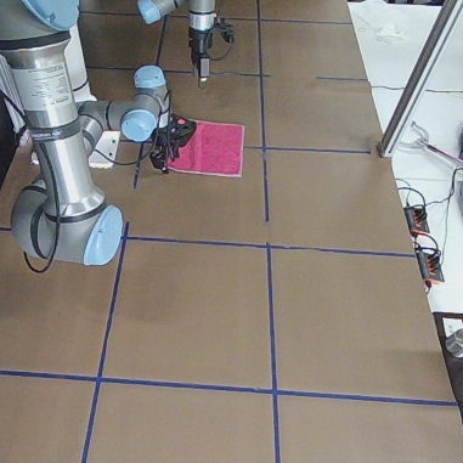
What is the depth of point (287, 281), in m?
1.177
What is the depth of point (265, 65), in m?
1.743
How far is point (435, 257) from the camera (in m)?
1.279
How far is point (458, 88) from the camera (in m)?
1.823
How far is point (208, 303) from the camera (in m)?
1.139
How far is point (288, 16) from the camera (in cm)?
195.5
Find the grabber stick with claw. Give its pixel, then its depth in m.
(425, 144), 1.628 m
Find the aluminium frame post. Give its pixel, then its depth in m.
(424, 74), 1.191 m
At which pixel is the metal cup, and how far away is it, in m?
(461, 343), 1.086 m
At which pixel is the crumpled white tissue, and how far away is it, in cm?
(393, 34), 203.2 cm
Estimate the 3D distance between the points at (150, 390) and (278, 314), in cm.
36.7
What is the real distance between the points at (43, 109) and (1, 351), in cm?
61.7
